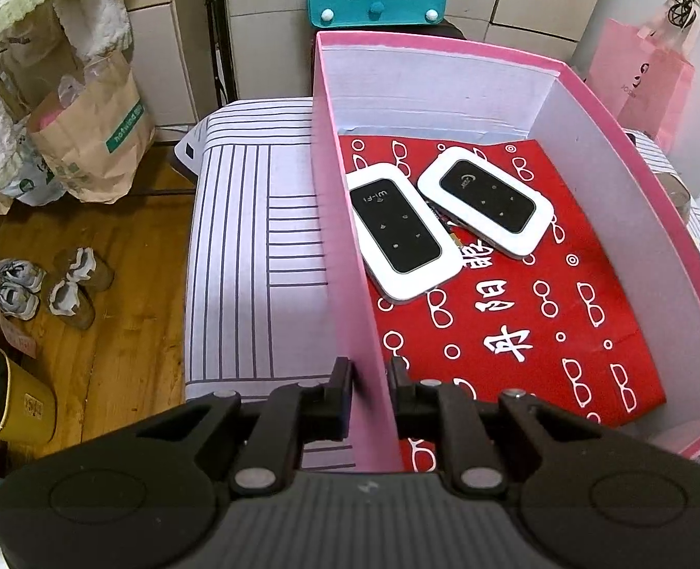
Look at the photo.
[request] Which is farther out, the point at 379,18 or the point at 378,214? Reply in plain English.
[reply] The point at 379,18.
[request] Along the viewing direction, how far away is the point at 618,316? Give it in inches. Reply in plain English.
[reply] Roughly 8.9 inches.
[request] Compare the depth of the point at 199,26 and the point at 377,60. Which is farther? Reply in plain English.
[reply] It would be the point at 199,26.
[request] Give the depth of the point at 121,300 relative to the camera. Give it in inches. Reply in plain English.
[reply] Somewhere near 37.6 inches.
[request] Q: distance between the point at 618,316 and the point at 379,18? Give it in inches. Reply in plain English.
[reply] I get 30.6 inches.
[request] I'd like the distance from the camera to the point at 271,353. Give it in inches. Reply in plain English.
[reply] Looks like 9.0 inches.
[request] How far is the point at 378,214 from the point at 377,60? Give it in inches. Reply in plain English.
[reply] I'd say 4.5 inches.
